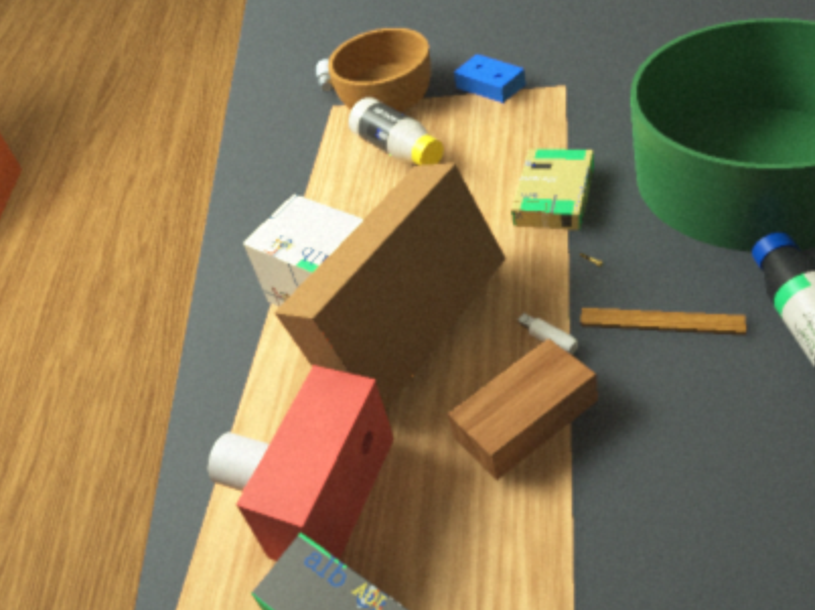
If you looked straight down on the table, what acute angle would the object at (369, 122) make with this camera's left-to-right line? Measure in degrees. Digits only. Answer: 49
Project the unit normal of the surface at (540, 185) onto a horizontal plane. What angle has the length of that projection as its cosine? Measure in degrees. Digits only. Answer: 90
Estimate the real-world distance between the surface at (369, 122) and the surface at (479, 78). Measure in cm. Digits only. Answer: 13
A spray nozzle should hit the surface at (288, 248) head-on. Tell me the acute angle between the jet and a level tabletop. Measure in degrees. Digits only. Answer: 89
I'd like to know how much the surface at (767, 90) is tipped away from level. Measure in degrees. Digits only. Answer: 86
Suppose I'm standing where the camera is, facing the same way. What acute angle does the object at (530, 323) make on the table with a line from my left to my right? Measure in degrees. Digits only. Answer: 43
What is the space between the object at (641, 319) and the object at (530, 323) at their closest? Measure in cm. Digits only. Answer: 2
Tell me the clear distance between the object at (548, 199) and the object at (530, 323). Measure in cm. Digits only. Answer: 11
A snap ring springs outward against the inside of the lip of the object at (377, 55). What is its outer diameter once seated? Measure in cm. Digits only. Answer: 10
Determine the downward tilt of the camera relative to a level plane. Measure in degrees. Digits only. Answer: 47
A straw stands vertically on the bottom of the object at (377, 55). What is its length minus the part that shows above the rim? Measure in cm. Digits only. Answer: 4
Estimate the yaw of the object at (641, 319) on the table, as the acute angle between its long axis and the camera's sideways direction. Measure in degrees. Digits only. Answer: 12
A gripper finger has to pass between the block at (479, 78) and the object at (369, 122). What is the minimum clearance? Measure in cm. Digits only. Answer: 9
